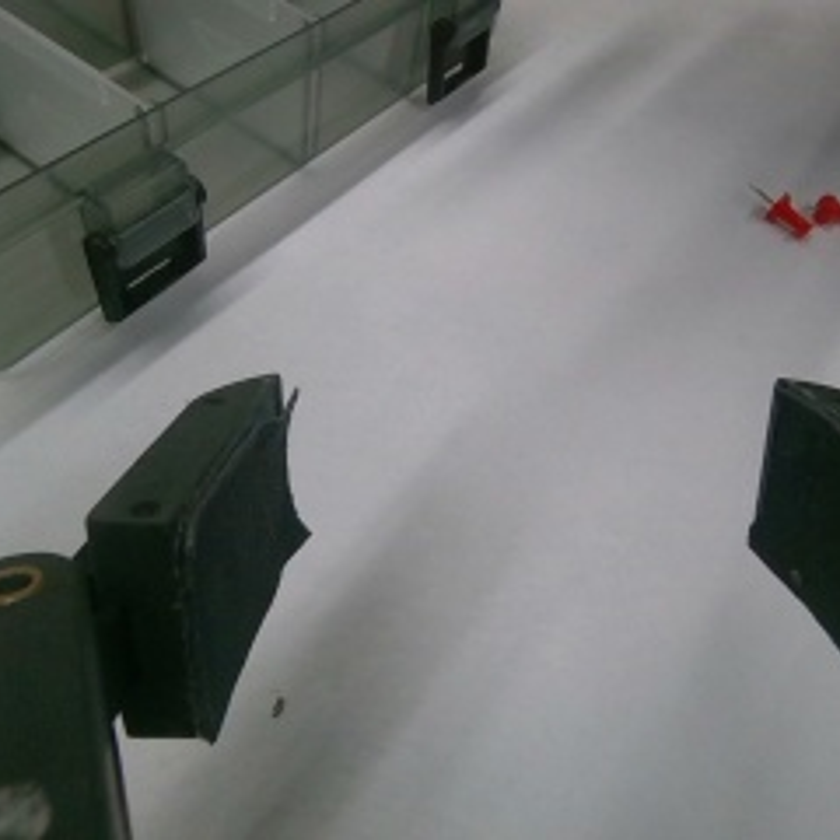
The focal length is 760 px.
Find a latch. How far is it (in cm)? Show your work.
Pixel: (141, 208)
Endpoints: (88, 264), (200, 205)
Size in the image = √((200 − 88)² + (264 − 205)²) = 127 px
Physical size ≈ 2.5 cm
Distance from the camera = focal length × physical size / size in the image = 760 × 2.5 / 127 = 15.0 cm
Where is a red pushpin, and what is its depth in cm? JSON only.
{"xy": [785, 218], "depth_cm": 22.7}
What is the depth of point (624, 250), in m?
0.21
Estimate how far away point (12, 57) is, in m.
0.16
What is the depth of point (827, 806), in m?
0.14
